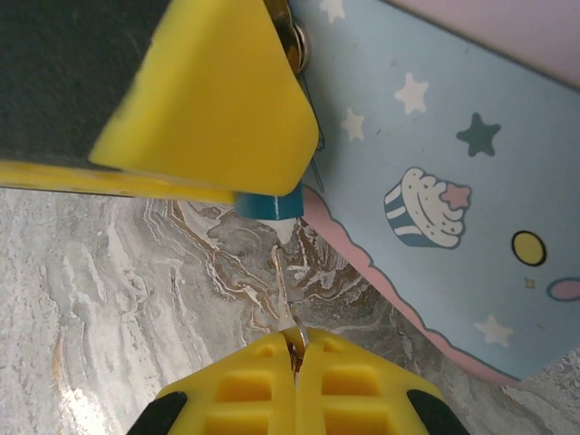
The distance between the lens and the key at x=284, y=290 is 15 centimetres.
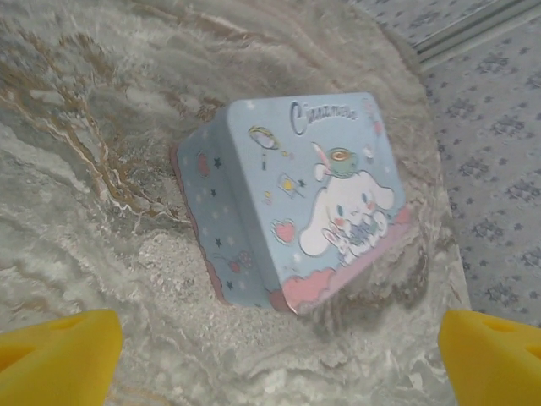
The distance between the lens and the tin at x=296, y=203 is 20 centimetres.
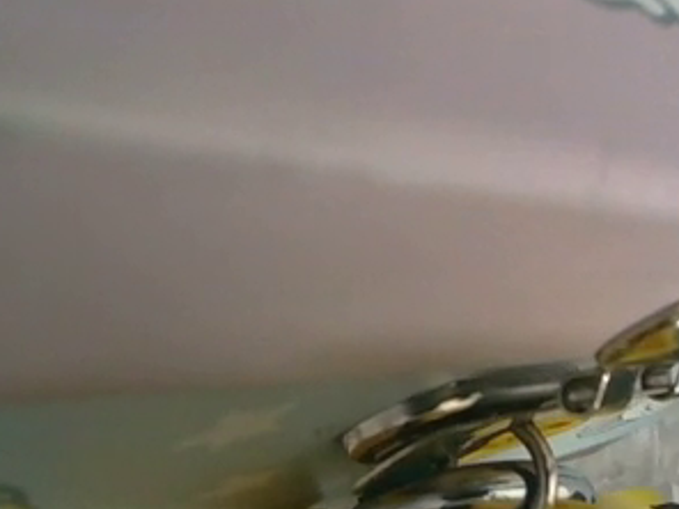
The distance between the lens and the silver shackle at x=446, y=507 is 8 centimetres.
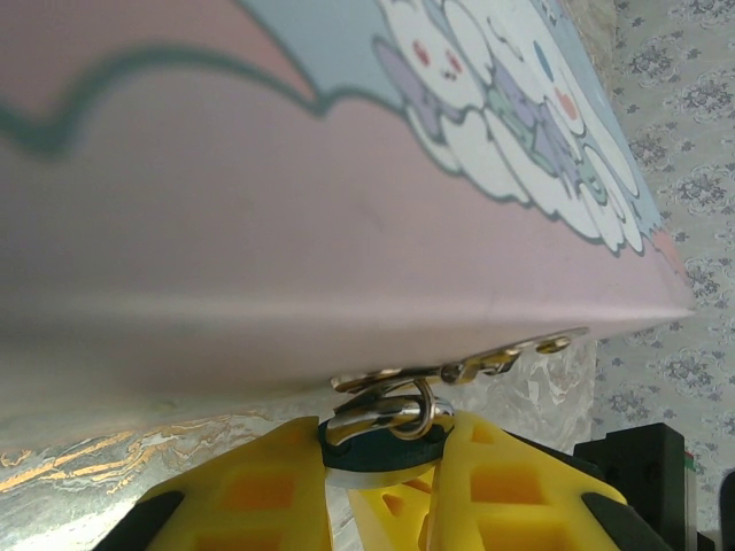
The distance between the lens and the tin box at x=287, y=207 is 4 centimetres.
